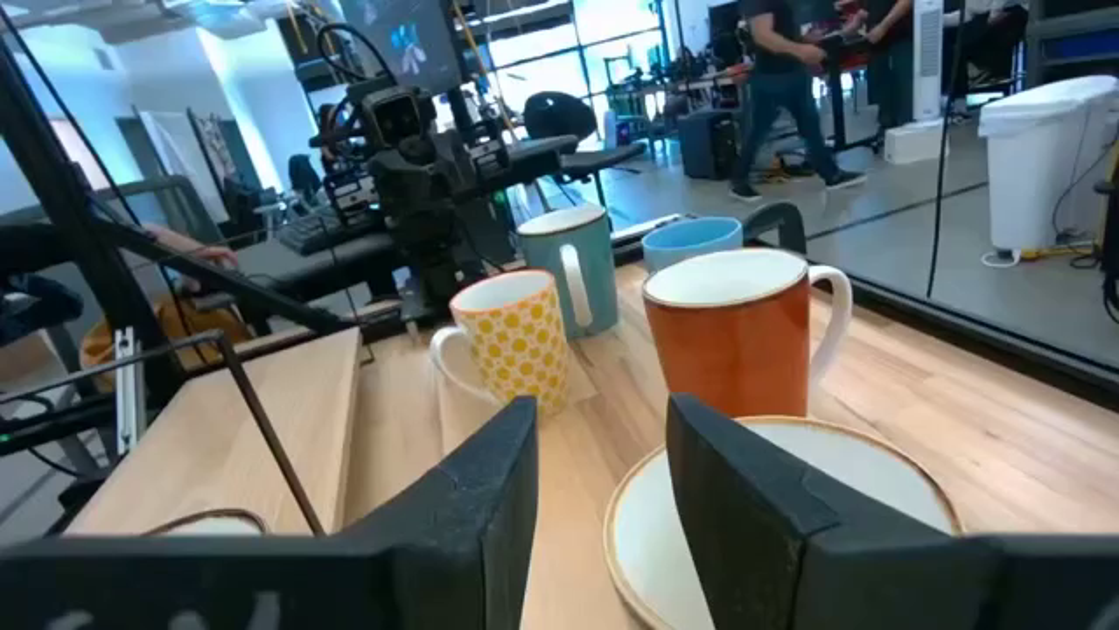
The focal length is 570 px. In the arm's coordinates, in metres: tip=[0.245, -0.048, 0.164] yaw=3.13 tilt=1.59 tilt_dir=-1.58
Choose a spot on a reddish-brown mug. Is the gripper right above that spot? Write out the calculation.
Reddish-brown mug: at (728, 300)
Where the gripper would land: below the picture
Gap right in the picture ≈ 0.067 m
Gap up in the picture ≈ 0.191 m
Picture right, in the arm's axes = (cos(yaw), sin(yaw)) = (cos(3.13), sin(3.13)) = (-1.000, 0.012)
Picture up, in the arm's axes = (-sin(yaw), cos(yaw)) = (-0.012, -1.000)
Move = gap right * picture right + gap up * picture up = 0.067 * (-1.000, 0.012) + 0.191 * (-0.012, -1.000) = (-0.069, -0.190) m
Target = tip + move = (0.245, -0.048) + (-0.069, -0.190) = (0.176, -0.238) m
Length of the move = sqrt((-0.069)^2 + (-0.190)^2) = 0.202 m
Lined up (within 0.02 m)? 0.202 >= 0.02, so no
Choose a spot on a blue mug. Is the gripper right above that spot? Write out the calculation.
Blue mug: at (565, 237)
Where the gripper would land: below the picture
Gap right in the picture ≈ -0.021 m
Gap up in the picture ≈ 0.443 m
Picture right, in the arm's axes = (cos(yaw), sin(yaw)) = (cos(3.13), sin(3.13)) = (-1.000, 0.012)
Picture up, in the arm's axes = (-sin(yaw), cos(yaw)) = (-0.012, -1.000)
Move = gap right * picture right + gap up * picture up = -0.021 * (-1.000, 0.012) + 0.443 * (-0.012, -1.000) = (0.016, -0.443) m
Target = tip + move = (0.245, -0.048) + (0.016, -0.443) = (0.261, -0.491) m
Length of the move = sqrt(0.016^2 + (-0.443)^2) = 0.443 m
Lined up (within 0.02 m)? 0.443 >= 0.02, so no
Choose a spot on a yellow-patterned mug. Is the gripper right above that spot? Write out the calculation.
Yellow-patterned mug: at (507, 312)
Where the gripper would land: below the picture
Gap right in the picture ≈ -0.068 m
Gap up in the picture ≈ 0.297 m
Picture right, in the arm's axes = (cos(yaw), sin(yaw)) = (cos(3.13), sin(3.13)) = (-1.000, 0.012)
Picture up, in the arm's axes = (-sin(yaw), cos(yaw)) = (-0.012, -1.000)
Move = gap right * picture right + gap up * picture up = -0.068 * (-1.000, 0.012) + 0.297 * (-0.012, -1.000) = (0.064, -0.298) m
Target = tip + move = (0.245, -0.048) + (0.064, -0.298) = (0.309, -0.346) m
Length of the move = sqrt(0.064^2 + (-0.298)^2) = 0.305 m
Lined up (within 0.02 m)? 0.305 >= 0.02, so no
